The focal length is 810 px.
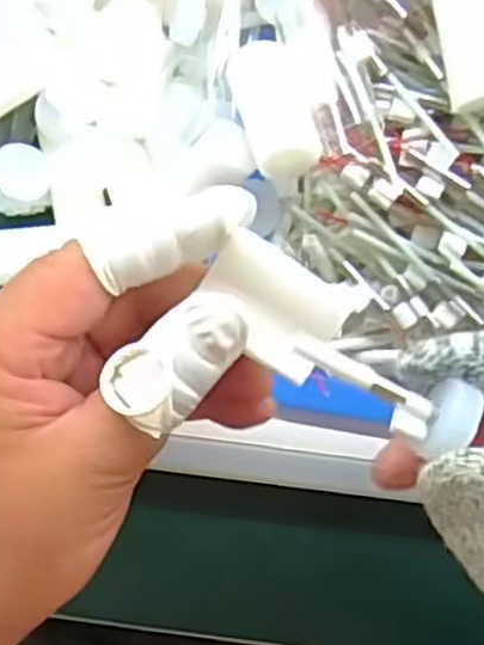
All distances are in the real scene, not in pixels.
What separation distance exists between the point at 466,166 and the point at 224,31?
96 mm

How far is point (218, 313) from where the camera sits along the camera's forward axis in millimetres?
214

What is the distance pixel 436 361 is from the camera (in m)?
0.199

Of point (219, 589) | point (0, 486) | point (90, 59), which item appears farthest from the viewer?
point (219, 589)

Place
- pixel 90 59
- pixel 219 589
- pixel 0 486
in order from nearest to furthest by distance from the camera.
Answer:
pixel 0 486
pixel 90 59
pixel 219 589

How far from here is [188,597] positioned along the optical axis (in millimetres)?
338

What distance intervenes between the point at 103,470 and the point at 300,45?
165 mm

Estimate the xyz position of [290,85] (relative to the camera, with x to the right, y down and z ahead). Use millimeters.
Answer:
(17, -80, 296)

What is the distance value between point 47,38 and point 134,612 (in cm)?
22.6

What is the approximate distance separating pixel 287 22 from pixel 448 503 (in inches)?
7.08

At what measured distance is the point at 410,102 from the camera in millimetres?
281

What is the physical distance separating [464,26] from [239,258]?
0.351 feet

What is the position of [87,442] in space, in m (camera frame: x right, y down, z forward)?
(-0.041, 0.032, 0.209)

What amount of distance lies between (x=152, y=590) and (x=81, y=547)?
0.445ft

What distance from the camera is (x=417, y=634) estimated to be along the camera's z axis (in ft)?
1.069

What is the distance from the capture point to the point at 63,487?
0.206m

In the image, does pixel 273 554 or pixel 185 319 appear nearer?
pixel 185 319

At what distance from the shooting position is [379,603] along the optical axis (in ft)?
1.090

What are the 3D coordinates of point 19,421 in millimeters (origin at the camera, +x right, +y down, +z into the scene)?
(-58, 26, 206)

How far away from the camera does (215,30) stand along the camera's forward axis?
29.7 cm

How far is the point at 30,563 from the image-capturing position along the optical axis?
0.675 feet
